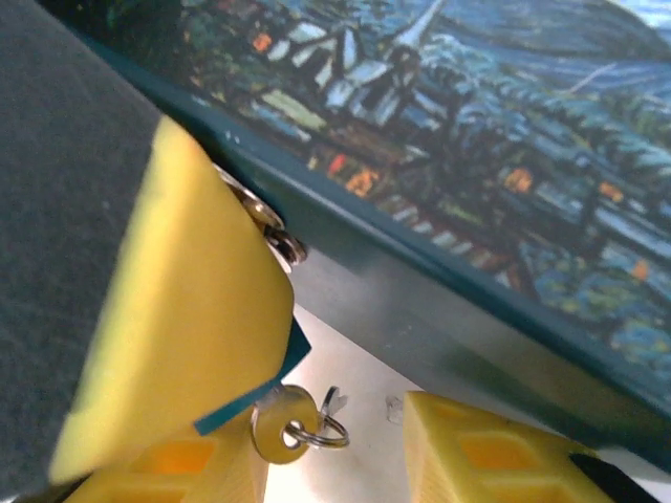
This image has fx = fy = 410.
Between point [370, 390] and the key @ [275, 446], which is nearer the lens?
the key @ [275, 446]

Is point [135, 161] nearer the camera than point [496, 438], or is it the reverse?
point [135, 161]

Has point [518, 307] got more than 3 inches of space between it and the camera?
no

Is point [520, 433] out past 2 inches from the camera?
yes

